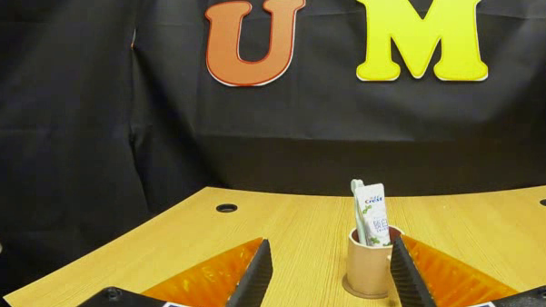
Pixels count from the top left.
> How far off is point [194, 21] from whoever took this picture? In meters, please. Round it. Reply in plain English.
The camera sees point [194, 21] at a depth of 0.75 m.
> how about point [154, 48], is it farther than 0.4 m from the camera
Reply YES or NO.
YES
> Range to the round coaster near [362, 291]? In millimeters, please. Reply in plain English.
The camera is separated from the round coaster near [362, 291] by 344 mm.
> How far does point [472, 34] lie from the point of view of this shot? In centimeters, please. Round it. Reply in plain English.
The depth of point [472, 34] is 56 cm.
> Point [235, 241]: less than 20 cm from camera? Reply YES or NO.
NO
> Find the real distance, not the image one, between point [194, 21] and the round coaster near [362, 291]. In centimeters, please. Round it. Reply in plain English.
From point [194, 21] to the round coaster near [362, 291] it is 84 cm.
